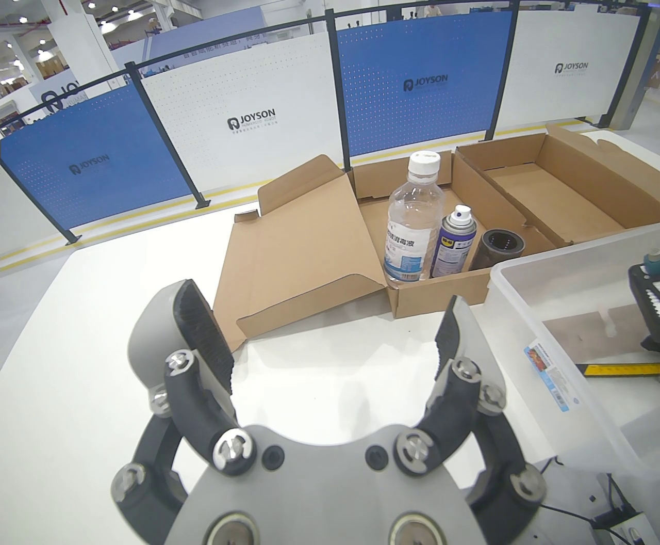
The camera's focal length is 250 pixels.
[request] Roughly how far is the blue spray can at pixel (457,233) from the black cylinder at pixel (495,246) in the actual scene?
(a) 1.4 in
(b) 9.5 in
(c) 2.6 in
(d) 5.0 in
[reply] c
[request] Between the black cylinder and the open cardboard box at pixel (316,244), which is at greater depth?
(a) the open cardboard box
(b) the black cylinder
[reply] a
